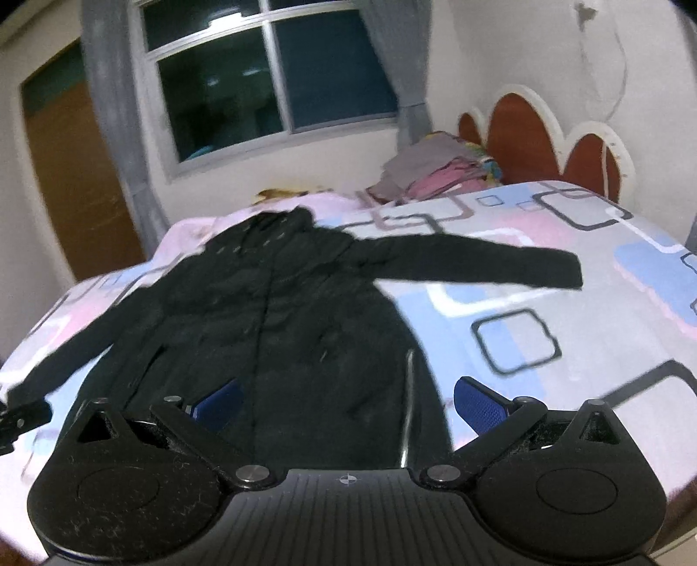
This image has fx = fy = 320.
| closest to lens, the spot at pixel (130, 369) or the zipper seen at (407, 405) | The zipper seen at (407, 405). |
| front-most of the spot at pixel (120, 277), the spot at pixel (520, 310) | The spot at pixel (520, 310). |
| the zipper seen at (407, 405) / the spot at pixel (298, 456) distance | 0.115 m. |
